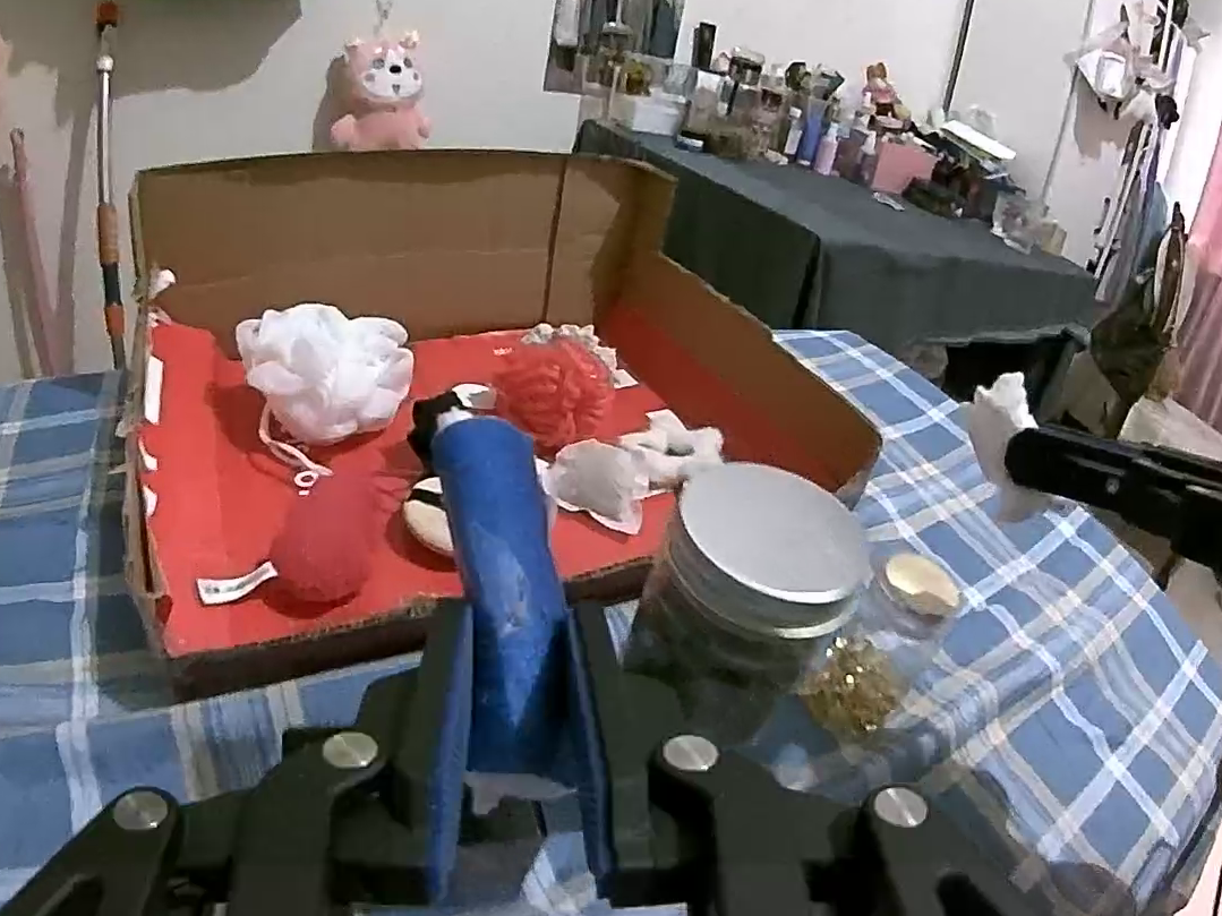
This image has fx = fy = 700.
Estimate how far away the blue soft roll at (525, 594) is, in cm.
12.7
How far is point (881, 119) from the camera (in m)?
1.408
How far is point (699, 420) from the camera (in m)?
0.445
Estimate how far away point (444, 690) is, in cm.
9.0
